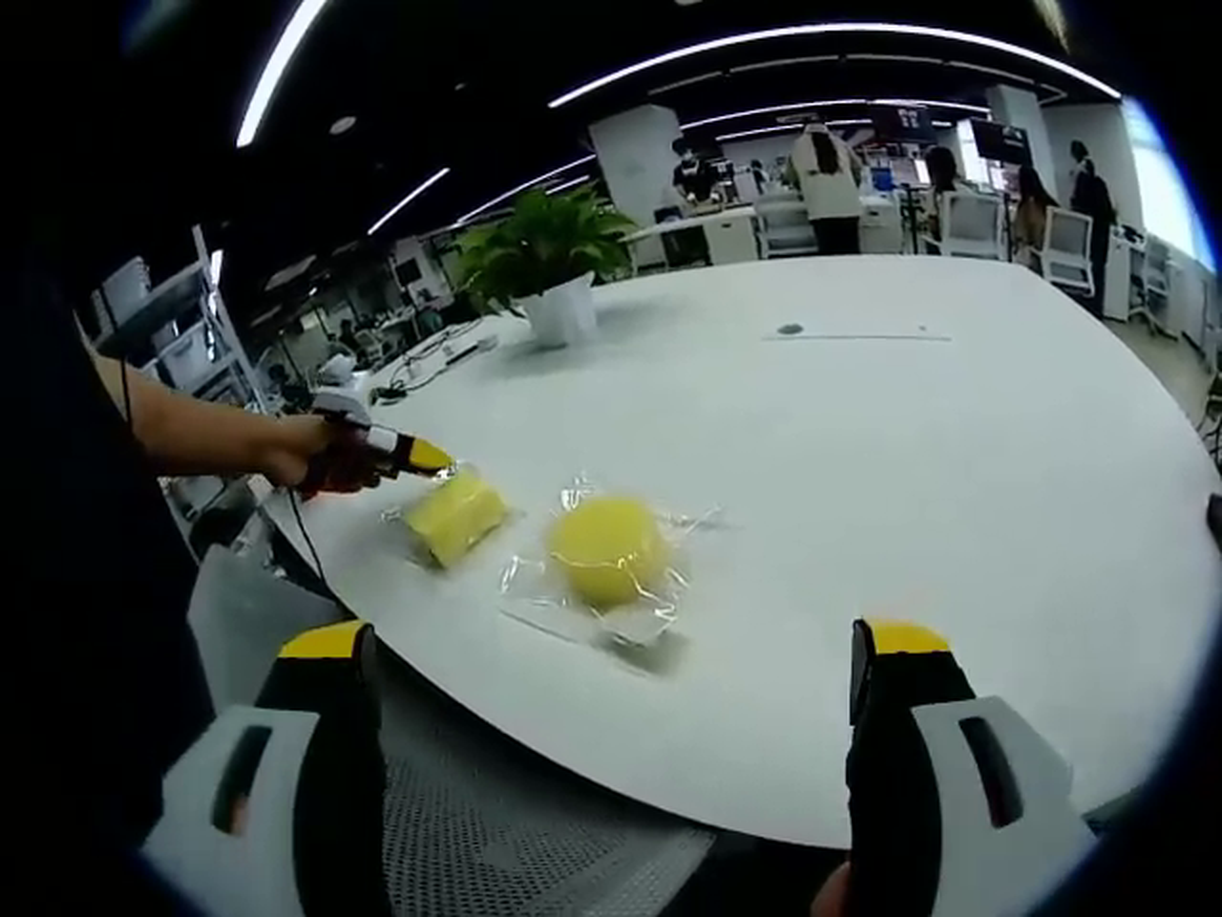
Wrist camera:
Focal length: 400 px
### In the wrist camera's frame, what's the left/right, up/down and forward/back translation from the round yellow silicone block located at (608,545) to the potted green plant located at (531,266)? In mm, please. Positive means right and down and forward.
[-152, -413, 428]

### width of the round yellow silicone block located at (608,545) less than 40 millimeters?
no

